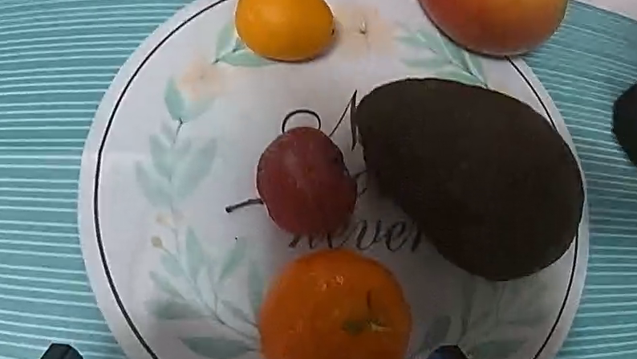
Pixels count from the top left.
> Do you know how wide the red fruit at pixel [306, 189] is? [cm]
~2.7 centimeters.
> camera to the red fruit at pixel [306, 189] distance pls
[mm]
~143 millimeters.
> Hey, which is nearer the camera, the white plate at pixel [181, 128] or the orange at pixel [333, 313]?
The orange.
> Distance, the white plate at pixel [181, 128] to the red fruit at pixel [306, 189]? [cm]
~6.3 centimeters.
